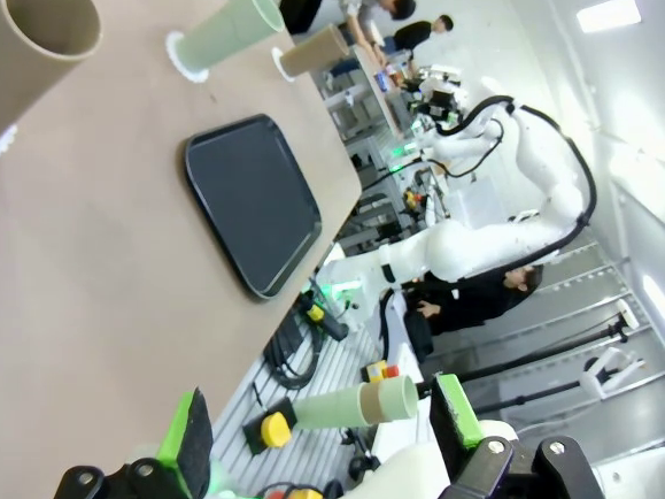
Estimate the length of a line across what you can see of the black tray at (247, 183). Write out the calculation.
Real size ≈ 26.1 cm
Edge pixels: (220, 127), (291, 272)
Size in the image = √((291 - 220)² + (272 - 127)²) = 161 px
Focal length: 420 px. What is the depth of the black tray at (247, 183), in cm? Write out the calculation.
Depth = focal length · real size / size in the image = 420 · 26.1 / 161 = 68.1 cm
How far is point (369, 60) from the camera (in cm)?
228.2
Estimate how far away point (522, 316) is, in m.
3.987
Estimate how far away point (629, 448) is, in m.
2.043
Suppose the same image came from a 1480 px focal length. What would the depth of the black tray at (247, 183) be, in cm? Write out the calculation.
Depth = focal length · real size / size in the image = 1480 · 26.1 / 161 = 239.9 cm
